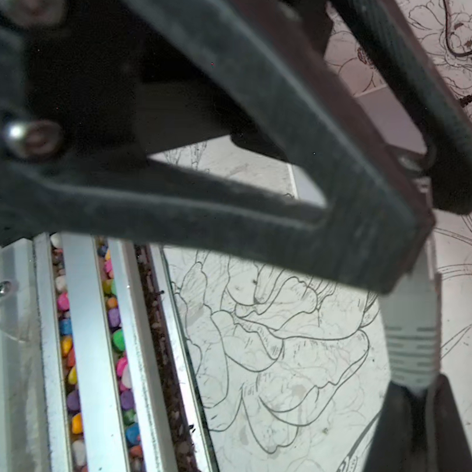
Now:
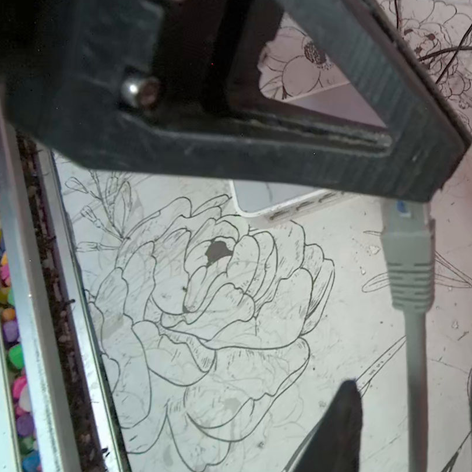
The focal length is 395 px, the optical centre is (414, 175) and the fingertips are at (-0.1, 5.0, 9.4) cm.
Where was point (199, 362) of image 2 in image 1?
[269, 350]
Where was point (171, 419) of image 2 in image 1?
[246, 401]
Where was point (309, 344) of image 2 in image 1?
[368, 336]
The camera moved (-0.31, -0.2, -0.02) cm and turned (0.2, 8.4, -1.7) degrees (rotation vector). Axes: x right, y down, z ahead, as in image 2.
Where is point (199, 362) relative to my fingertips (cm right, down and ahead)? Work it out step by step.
Same point in image 1: (269, 350)
Lens distortion: small
With the camera's turn undone = (269, 350) rotated by (-0.2, -8.4, 1.7) degrees = (193, 358)
Shift in x = 193 - 199 = -6 px, too small to triangulate
Depth ≈ 21.6 cm
Right of the camera ≈ -11.8 cm
Down from the camera ≈ 9.6 cm
From the fingertips = (right, down, depth) - fingertips = (-11.8, 9.6, 21.6) - (-0.1, 5.0, 9.4) = (-11.7, 4.6, 12.2) cm
Would the fingertips close on that exact spot? no
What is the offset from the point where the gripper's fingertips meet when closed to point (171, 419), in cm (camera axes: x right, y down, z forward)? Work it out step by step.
Same point in image 1: (246, 401)
Lens distortion: small
With the camera's turn undone = (246, 401) rotated by (-0.2, -8.4, 1.7) degrees = (165, 415)
Shift in x = 165 - 171 = -6 px, too small to triangulate
Depth ≈ 20.5 cm
Right of the camera ≈ -12.6 cm
Down from the camera ≈ 11.9 cm
From the fingertips = (right, down, depth) - fingertips = (-12.6, 11.9, 20.5) - (-0.1, 5.0, 9.4) = (-12.5, 6.9, 11.1) cm
Would the fingertips close on that exact spot? no
